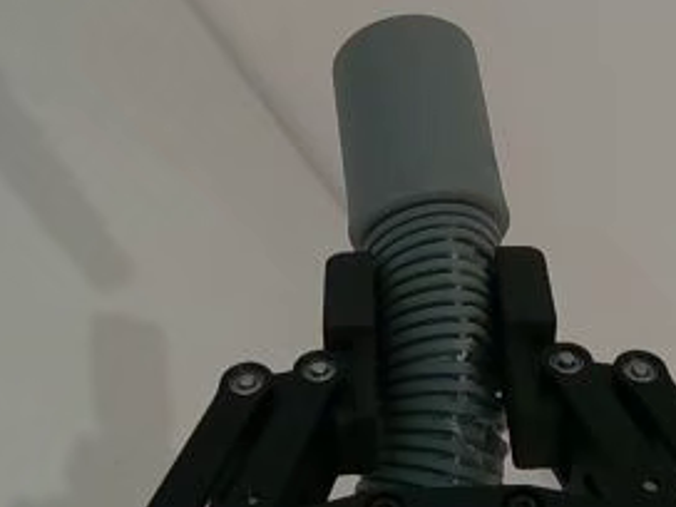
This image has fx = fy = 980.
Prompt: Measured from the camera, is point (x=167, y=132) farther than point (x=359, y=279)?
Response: Yes

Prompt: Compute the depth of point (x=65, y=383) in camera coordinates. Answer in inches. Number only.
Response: 12

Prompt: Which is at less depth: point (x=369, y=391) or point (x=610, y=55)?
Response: point (x=369, y=391)

